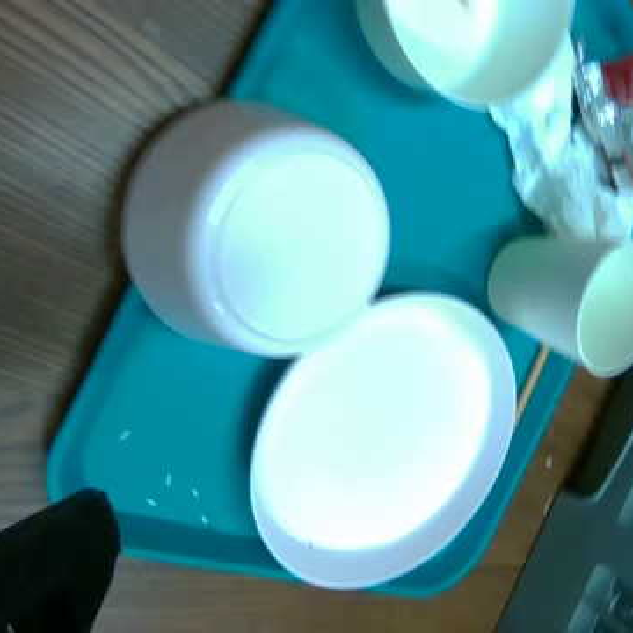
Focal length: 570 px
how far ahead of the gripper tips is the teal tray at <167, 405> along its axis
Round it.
6in forward.
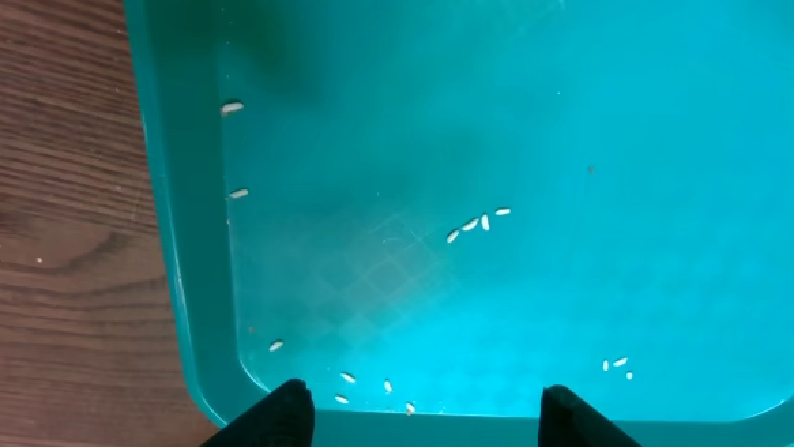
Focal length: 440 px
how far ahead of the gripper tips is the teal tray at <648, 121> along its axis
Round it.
3in forward.
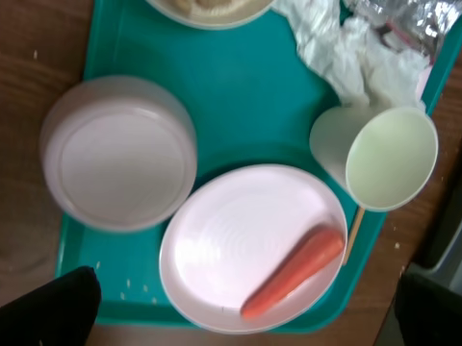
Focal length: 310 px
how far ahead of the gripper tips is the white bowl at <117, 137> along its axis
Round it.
5in forward.
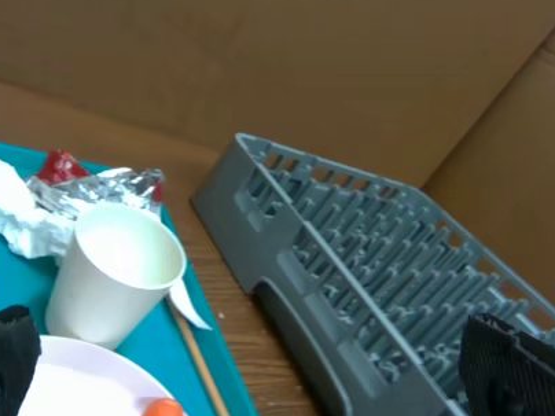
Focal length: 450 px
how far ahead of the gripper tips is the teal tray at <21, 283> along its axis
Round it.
7in forward.
